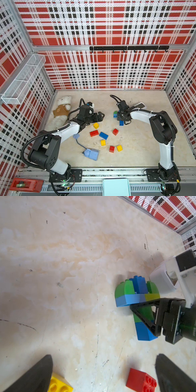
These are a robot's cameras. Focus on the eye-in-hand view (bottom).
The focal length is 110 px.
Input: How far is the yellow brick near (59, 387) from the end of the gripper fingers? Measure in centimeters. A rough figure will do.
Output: About 7 centimeters.
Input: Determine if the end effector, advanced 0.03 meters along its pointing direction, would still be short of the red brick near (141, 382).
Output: yep
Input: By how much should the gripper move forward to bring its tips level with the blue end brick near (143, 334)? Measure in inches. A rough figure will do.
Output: Around 5 inches forward.
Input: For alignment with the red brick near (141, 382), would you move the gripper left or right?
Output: Confirmed: right.
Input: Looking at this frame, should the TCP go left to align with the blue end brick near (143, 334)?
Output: nope
